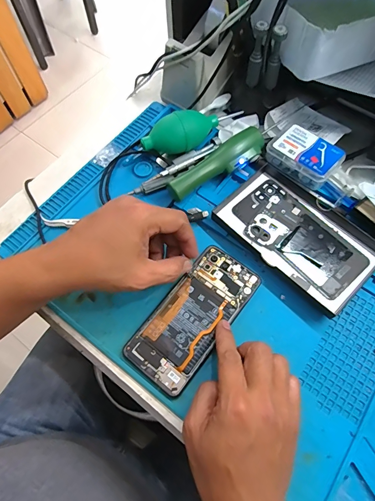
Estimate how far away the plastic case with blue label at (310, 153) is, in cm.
41.3
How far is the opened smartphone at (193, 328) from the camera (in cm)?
35.3
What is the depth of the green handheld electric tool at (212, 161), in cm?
41.2
